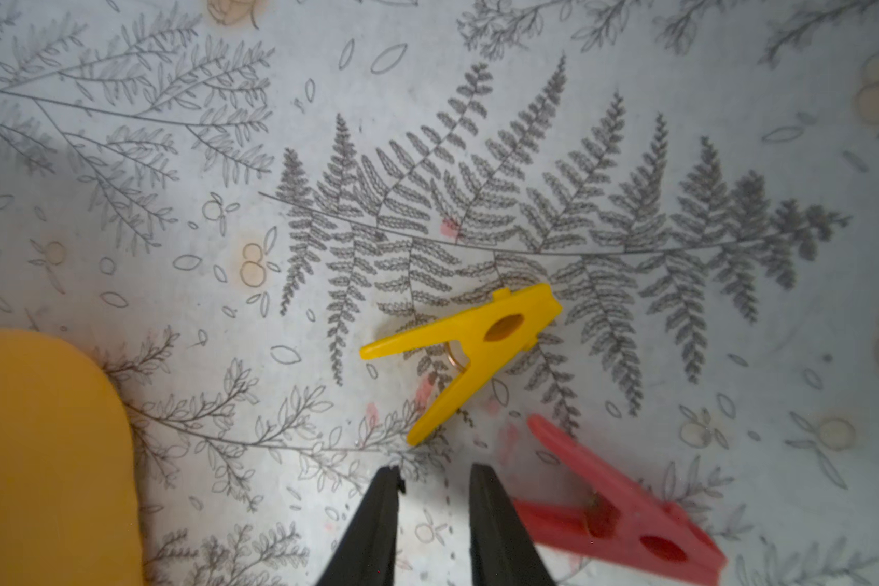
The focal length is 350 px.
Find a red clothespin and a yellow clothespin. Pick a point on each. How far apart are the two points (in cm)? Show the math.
Red clothespin: pixel (619, 514), depth ~ 8.9 cm
Yellow clothespin: pixel (473, 347), depth ~ 9.3 cm
Offset in the image plane ~ 5.4 cm
Depth offset = 9.3 - 8.9 = 0.4 cm
Straight-line distance = sqrt(offset in the image plane**2 + depth offset**2) = sqrt(5.4**2 + 0.4**2) = 5.4 cm
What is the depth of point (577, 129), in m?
0.10
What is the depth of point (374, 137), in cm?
10.8
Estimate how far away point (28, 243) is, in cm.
12.8
